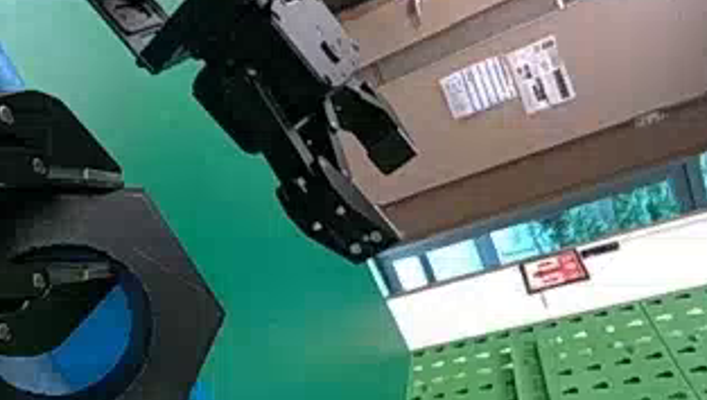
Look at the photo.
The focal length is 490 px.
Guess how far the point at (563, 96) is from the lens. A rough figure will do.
2.3 m
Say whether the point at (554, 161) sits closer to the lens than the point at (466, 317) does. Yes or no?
no
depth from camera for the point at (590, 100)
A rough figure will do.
2.3 m
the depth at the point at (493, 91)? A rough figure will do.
2.3 m
